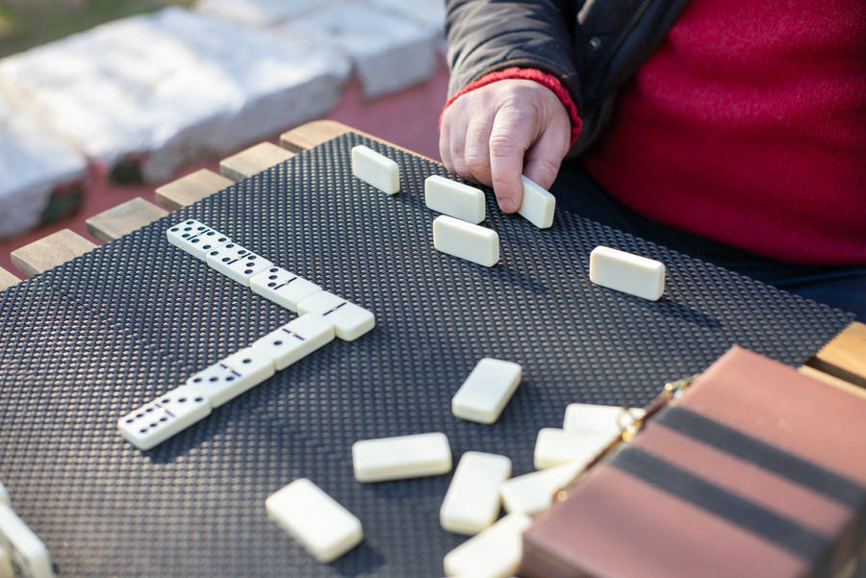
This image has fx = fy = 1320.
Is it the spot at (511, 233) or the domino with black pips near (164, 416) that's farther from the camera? spot at (511, 233)
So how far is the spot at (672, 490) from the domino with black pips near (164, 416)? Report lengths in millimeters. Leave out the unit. 251
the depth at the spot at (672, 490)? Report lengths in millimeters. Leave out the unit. 565
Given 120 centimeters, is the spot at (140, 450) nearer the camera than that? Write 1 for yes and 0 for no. 1
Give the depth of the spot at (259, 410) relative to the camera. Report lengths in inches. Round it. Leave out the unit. 26
